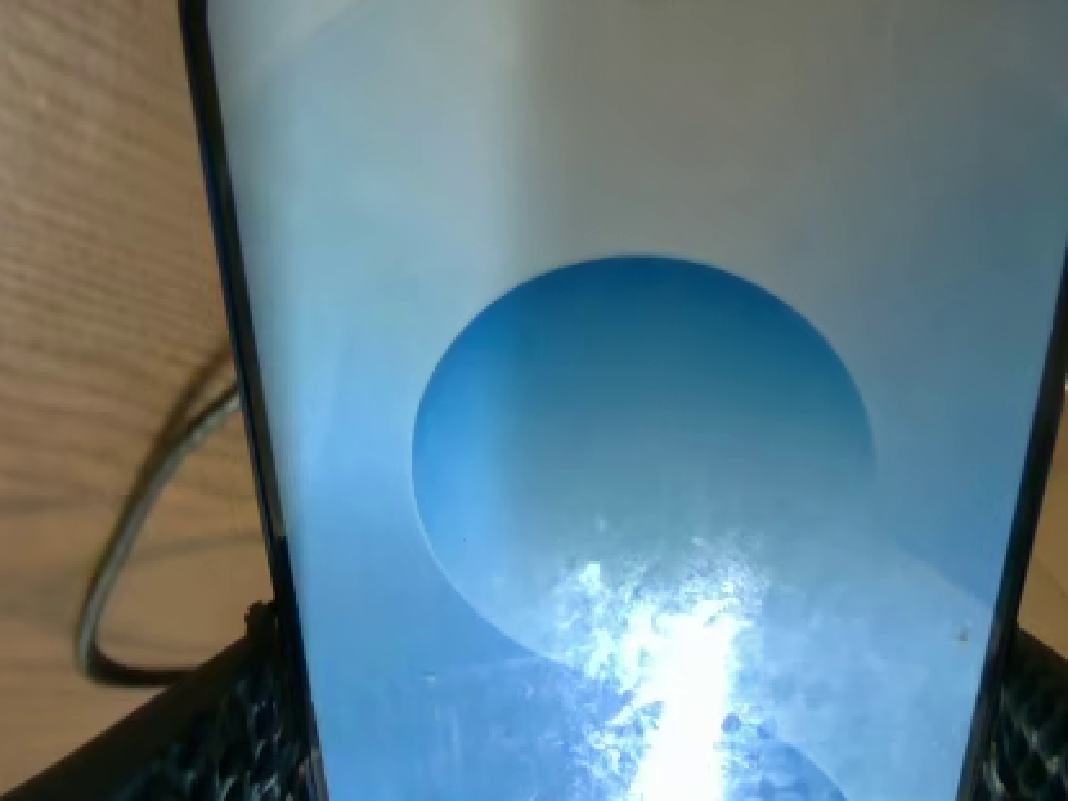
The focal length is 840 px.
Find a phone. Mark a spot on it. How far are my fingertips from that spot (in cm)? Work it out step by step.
Where the fingertips would meet: at (639, 678), depth ≈ 9.5 cm
Phone: at (654, 173), depth ≈ 7.1 cm
Forward = object depth - fingertip depth = 7.1 - 9.5 = -2.4 cm
Right of the fingertips ≈ 0.2 cm
Down from the fingertips ≈ -5.1 cm
Distance = √(forward² + right² + down²) = √((-2.4)² + 0.2² + (-5.1)²) = 5.6 cm
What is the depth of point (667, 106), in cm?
6.9
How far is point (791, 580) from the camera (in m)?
0.084
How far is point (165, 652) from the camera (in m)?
0.271
